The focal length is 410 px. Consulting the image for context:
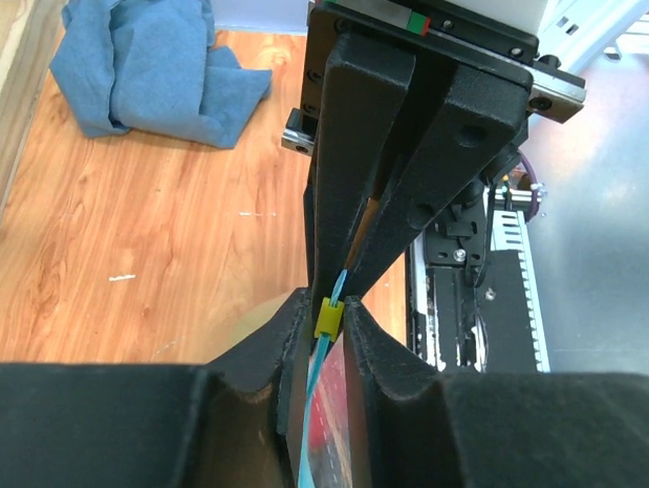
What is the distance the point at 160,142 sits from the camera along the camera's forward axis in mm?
494

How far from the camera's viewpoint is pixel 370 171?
12.4 centimetres

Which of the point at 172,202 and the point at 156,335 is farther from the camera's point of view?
the point at 172,202

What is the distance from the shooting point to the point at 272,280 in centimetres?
42.5

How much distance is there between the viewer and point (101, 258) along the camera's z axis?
0.43 metres

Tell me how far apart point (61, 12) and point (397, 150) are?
2.158 ft

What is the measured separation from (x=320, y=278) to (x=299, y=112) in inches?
3.17

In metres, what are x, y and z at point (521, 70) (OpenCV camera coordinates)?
(0.049, -0.043, 0.101)

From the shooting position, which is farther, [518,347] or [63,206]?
[63,206]

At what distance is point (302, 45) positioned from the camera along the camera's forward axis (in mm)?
571

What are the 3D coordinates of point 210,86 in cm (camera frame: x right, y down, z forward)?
(-13.7, -18.9, 49.3)

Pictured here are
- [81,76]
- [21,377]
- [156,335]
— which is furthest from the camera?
[81,76]

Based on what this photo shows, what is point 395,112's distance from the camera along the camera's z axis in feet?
0.35

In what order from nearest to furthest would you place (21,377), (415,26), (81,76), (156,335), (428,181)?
(21,377) < (415,26) < (428,181) < (156,335) < (81,76)

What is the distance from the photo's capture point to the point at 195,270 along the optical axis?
16.81 inches

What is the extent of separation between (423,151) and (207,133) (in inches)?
15.89

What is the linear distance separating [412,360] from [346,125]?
65 millimetres

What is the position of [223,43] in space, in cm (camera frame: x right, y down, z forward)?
(-13.9, -27.7, 56.6)

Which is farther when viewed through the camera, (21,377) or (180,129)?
(180,129)

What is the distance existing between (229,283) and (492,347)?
10.70 inches

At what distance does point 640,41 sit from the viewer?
0.59 m

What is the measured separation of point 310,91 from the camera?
0.13 metres

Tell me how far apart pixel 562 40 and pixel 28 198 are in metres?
0.55
